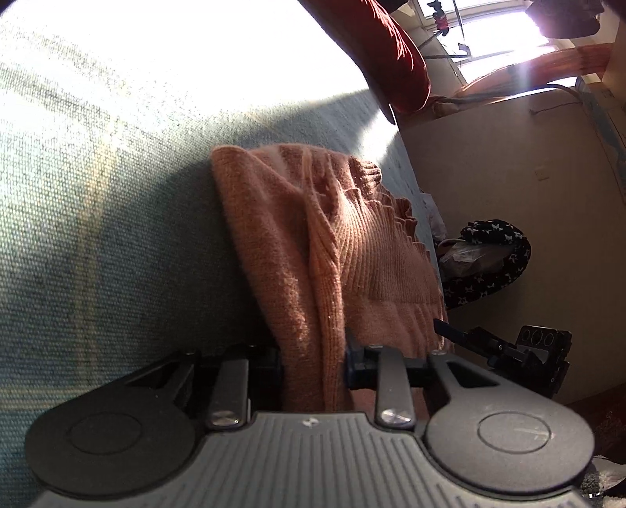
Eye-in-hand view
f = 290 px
[INFO] camera-nearest of the sweater seen at column 321, row 242 and point column 326, row 116: The sweater seen at column 321, row 242
[INFO] measured depth of the black star-patterned bag seen at column 493, row 254: 116 centimeters
[INFO] point-to-point distance the sweater seen at column 321, row 242–the black star-patterned bag seen at column 493, row 254: 134 centimeters
[INFO] point column 540, row 163 depth: 137 centimeters
[INFO] point column 528, row 219 distance to camera: 142 centimeters
